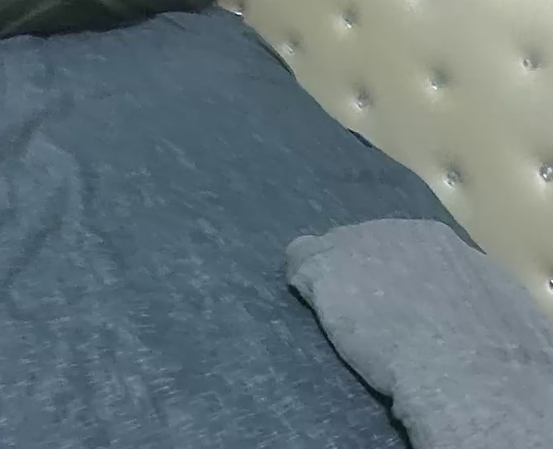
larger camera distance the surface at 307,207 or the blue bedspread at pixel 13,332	The surface at 307,207
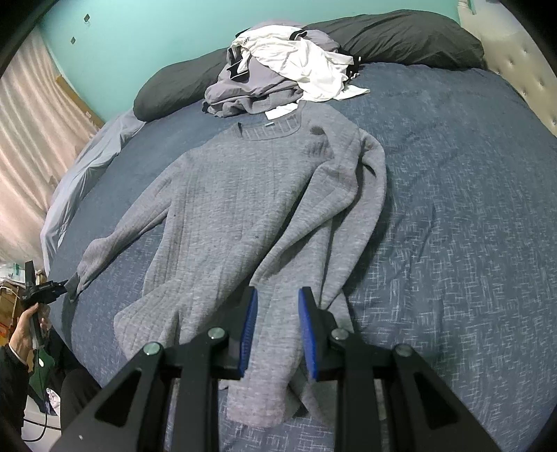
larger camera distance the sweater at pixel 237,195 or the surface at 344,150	The sweater at pixel 237,195
